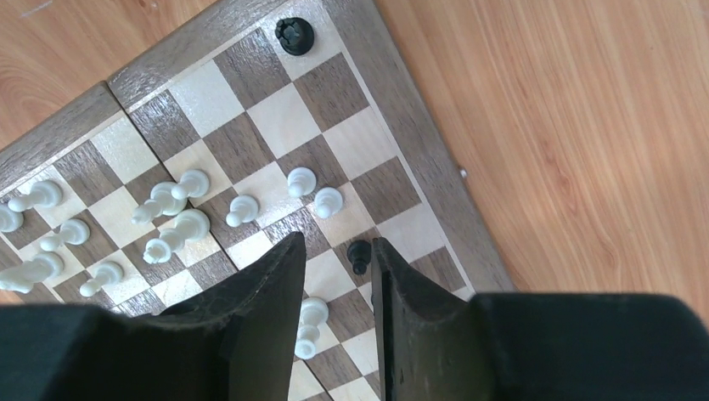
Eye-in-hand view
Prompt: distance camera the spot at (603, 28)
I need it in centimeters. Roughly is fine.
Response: approximately 20 cm

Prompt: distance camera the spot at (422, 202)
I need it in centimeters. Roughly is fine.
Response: approximately 21 cm

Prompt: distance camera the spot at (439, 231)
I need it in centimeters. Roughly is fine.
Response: approximately 21 cm

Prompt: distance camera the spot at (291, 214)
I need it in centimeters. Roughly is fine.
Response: approximately 21 cm

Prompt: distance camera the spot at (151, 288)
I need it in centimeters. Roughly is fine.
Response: approximately 23 cm

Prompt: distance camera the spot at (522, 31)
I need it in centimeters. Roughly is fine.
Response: approximately 20 cm

